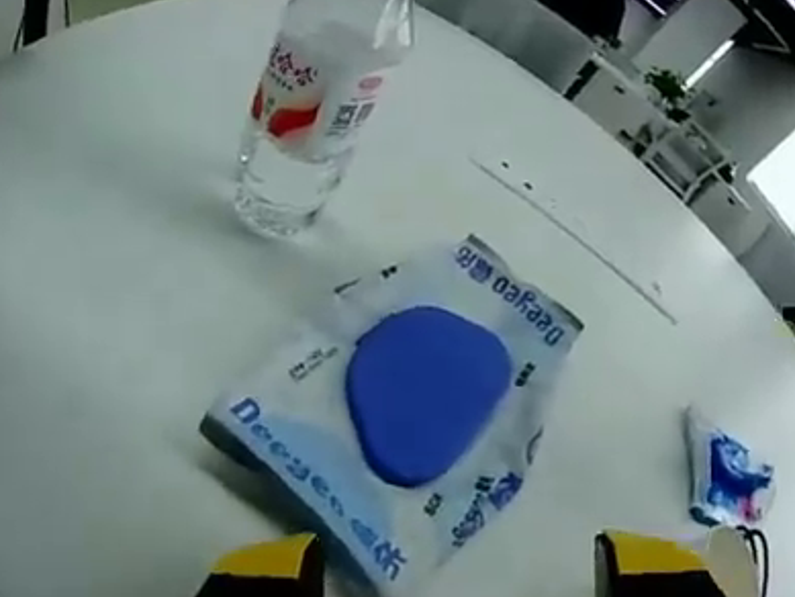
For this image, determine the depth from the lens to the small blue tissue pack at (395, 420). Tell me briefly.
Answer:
191 mm.
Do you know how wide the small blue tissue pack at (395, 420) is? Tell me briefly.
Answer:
Approximately 138 mm.
